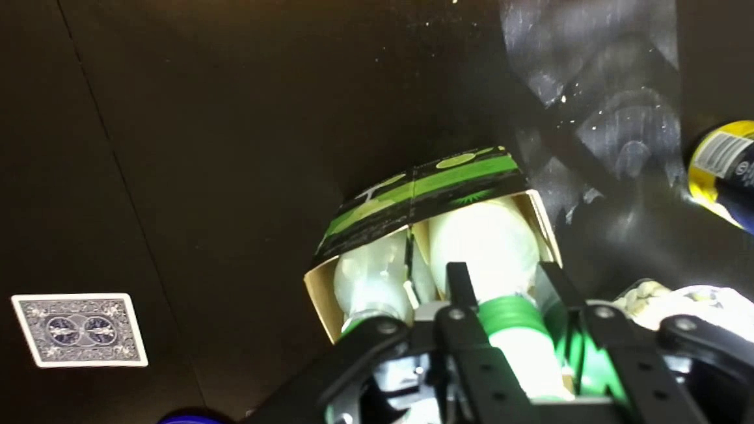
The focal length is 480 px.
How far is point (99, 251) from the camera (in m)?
0.34
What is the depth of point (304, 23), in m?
0.28
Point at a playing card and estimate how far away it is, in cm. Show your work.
Pixel: (81, 329)
Edges: (22, 331), (139, 329)
Span in pixels = sqrt((139 - 22)^2 + (331 - 329)^2) = 117 px
Real span ≈ 9.2 cm
Depth = focal length * real span / span in pixels = 480 * 9.2 / 117 = 37.7 cm
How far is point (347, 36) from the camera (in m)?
0.28
